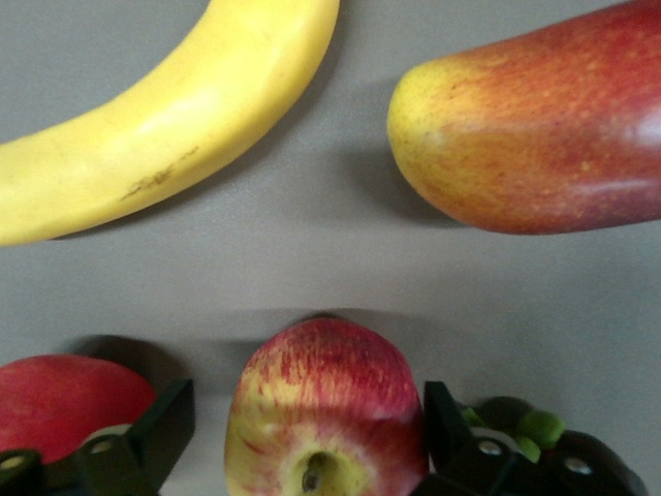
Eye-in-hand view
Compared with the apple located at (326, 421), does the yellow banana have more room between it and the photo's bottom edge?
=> yes
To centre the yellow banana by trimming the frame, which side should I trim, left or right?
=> right
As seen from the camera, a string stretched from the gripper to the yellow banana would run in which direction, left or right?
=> left
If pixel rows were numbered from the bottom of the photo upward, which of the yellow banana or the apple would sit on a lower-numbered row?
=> the apple
